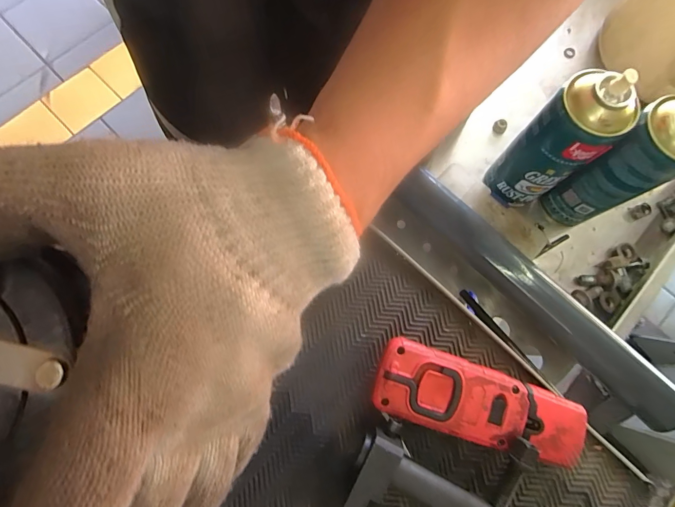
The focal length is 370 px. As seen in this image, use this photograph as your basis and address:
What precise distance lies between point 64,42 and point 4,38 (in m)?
0.20

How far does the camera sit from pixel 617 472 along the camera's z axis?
29.9 centimetres

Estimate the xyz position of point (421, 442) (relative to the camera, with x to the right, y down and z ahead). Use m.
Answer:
(0.068, 0.152, 0.300)

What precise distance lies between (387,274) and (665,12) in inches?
17.35

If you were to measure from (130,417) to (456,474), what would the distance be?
10.87 inches

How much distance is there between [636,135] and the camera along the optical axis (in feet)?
1.02

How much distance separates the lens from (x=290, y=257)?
0.13m

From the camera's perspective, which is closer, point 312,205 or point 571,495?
point 312,205

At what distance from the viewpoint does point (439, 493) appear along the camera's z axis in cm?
26.1

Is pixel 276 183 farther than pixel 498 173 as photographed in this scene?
No

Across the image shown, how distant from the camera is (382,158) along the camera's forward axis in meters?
0.15

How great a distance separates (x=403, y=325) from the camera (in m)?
0.32

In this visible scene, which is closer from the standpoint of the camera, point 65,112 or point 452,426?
point 452,426

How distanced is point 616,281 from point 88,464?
495 millimetres

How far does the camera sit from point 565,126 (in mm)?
310

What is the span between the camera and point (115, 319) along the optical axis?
108 mm

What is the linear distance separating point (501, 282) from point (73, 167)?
34.8cm

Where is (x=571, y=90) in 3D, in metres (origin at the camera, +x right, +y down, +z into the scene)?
(0.192, -0.134, 0.305)

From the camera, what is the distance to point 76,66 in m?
1.38

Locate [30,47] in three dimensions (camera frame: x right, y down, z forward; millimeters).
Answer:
(-1138, -763, 1376)

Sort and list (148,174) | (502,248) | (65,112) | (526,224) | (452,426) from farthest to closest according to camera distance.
(65,112) > (526,224) > (502,248) > (452,426) > (148,174)

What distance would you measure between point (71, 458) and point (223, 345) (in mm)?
45

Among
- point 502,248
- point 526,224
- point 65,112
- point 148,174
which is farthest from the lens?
point 65,112
